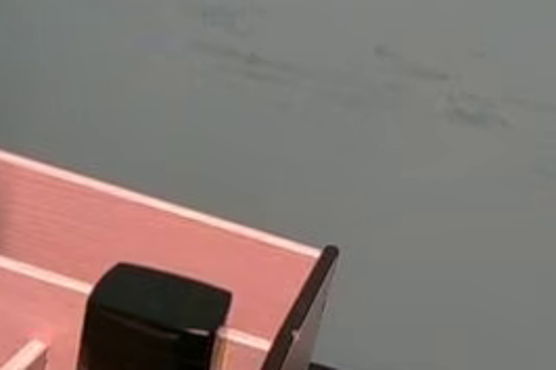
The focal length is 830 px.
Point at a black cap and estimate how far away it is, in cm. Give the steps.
Position in the image: (153, 320)
Endpoints: (82, 335), (212, 366)
Size in the image = √((212 − 82)² + (366 − 335)²) = 134 px
True size ≈ 3.7 cm
Depth = focal length × true size ÷ size in the image = 830 × 3.7 ÷ 134 = 22.9 cm
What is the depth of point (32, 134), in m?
0.47
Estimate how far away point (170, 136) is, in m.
0.46
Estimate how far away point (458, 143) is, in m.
0.44
